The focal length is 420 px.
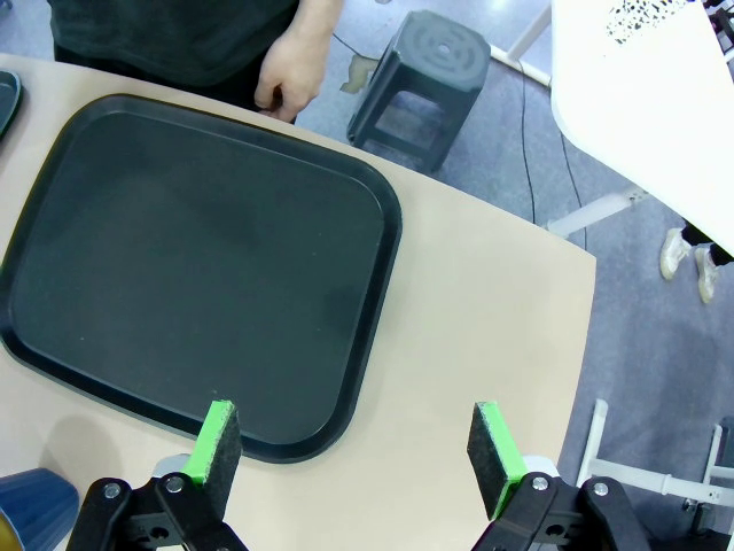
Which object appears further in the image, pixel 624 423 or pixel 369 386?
pixel 624 423

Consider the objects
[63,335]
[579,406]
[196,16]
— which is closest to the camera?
[63,335]

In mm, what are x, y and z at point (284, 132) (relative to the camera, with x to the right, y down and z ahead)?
(-77, -141, 361)

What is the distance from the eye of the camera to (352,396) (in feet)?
1.07

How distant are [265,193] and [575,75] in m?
0.46

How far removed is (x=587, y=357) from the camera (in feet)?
4.49

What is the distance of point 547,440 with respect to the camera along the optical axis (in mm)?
374

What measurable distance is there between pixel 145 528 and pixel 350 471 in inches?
10.68

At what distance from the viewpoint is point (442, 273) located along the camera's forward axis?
378mm

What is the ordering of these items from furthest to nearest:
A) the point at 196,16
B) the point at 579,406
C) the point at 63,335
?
the point at 579,406 → the point at 196,16 → the point at 63,335

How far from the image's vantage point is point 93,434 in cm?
28.3

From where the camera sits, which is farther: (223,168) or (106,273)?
(223,168)

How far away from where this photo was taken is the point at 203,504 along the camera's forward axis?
0.266 feet

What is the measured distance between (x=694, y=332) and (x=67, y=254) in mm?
2233

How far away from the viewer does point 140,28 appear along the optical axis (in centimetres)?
31.4

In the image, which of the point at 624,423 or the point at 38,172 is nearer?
the point at 38,172

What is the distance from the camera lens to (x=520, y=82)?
1.53 metres

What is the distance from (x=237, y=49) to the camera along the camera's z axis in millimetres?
380

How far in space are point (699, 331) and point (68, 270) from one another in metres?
2.27

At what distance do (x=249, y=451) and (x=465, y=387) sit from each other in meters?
0.20

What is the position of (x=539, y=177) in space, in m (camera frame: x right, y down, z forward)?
(0.655, -0.409, 1.456)

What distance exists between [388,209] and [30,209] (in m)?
0.34

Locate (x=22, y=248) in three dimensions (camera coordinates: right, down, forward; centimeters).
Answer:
(-31.9, -3.3, 28.6)
